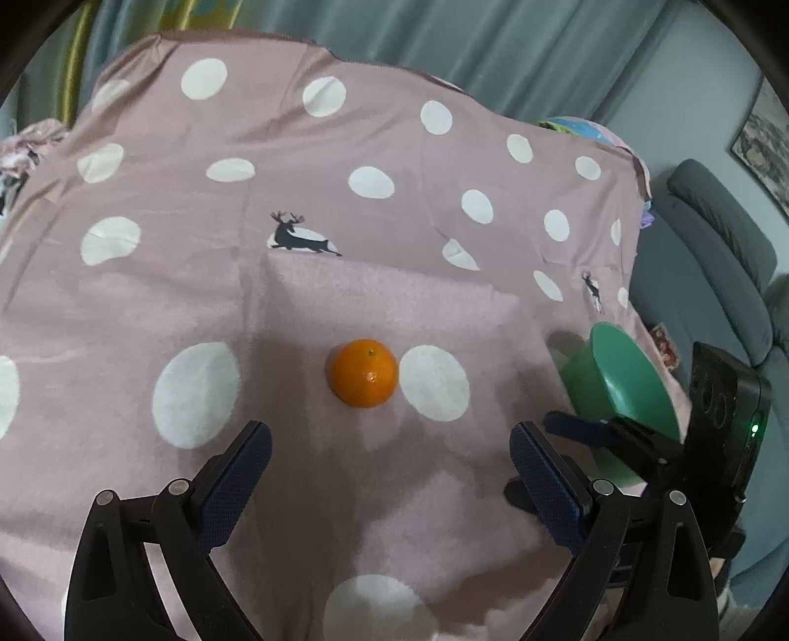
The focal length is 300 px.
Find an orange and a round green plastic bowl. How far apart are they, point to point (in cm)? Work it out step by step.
Orange: at (363, 373), depth ≈ 18.5 cm
Round green plastic bowl: at (620, 386), depth ≈ 34.2 cm
Offset across the image ≈ 35.0 cm
Depth offset = 34.2 - 18.5 = 15.7 cm
Distance = sqrt(offset across the image^2 + depth offset^2) = sqrt(35.0^2 + 15.7^2) = 38.4 cm
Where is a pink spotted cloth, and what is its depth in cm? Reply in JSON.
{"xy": [165, 314], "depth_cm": 17.4}
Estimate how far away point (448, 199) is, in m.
0.465
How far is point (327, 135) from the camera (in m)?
0.381
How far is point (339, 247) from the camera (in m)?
0.301
